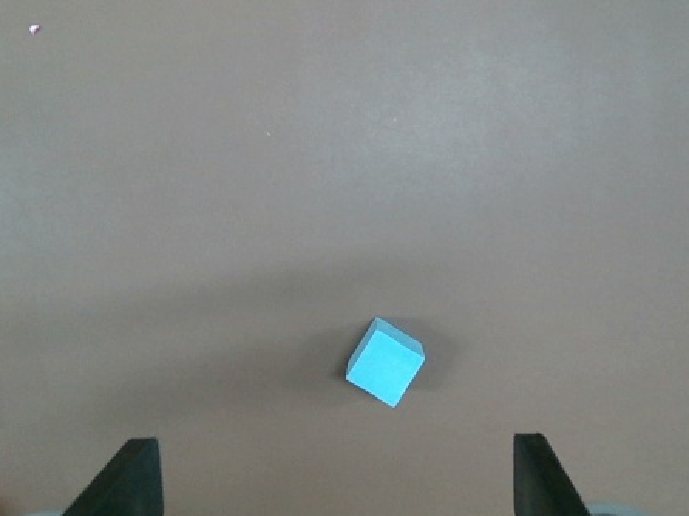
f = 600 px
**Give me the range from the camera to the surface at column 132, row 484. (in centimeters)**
Approx. 13.7 cm

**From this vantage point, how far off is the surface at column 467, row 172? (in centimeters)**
Approx. 64.0 cm

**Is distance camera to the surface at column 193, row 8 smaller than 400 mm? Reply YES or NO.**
NO

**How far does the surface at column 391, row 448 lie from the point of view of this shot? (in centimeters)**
Approx. 68.3 cm

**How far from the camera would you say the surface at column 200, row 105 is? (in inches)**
Approx. 25.3 in

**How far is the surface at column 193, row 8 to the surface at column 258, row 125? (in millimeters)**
Approx. 142 mm

